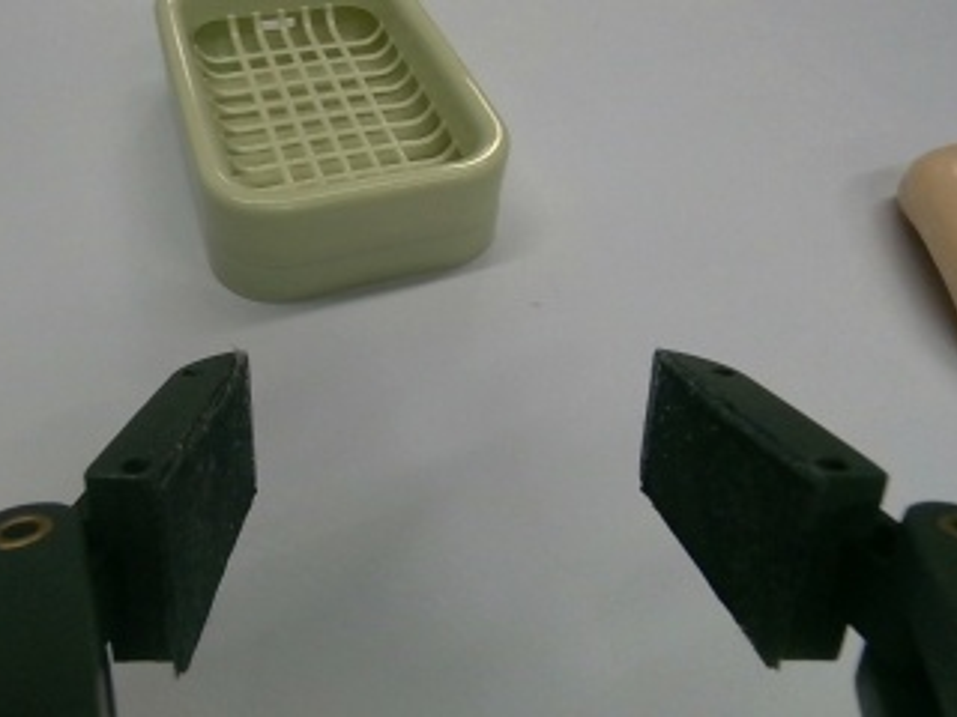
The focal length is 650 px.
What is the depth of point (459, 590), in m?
0.14
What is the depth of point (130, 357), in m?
0.17
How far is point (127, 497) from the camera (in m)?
0.07
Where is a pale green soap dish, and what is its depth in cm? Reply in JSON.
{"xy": [345, 132], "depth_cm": 19.8}
